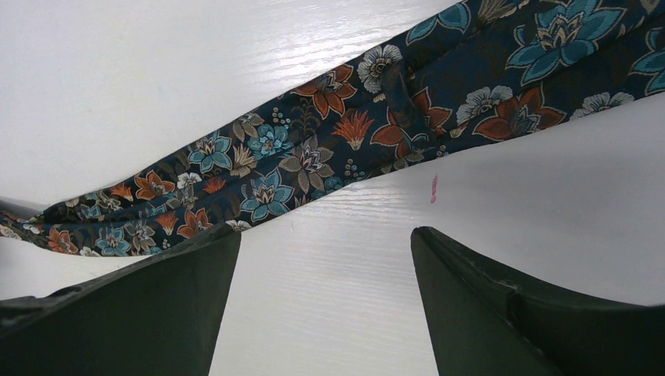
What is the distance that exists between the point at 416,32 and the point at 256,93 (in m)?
0.100

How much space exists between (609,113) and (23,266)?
20.68 inches

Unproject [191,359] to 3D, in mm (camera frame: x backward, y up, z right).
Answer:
(-98, -51, -41)

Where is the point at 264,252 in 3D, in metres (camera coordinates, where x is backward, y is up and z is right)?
(-0.242, -0.047, -0.047)

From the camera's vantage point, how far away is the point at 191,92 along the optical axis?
0.222m

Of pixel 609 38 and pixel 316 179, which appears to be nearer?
pixel 609 38

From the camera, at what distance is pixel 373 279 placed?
217 millimetres

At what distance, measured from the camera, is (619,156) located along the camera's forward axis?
15.2cm

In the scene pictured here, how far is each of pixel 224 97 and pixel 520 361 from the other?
204 millimetres

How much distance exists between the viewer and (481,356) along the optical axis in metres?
0.082

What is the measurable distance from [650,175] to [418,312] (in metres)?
0.138

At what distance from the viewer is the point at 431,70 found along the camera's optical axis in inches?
6.28

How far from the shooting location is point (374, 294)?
0.723 feet

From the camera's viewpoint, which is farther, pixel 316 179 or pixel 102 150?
pixel 102 150

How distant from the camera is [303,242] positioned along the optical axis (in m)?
0.228

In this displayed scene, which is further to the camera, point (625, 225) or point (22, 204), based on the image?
point (22, 204)

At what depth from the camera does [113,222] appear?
10.80 inches
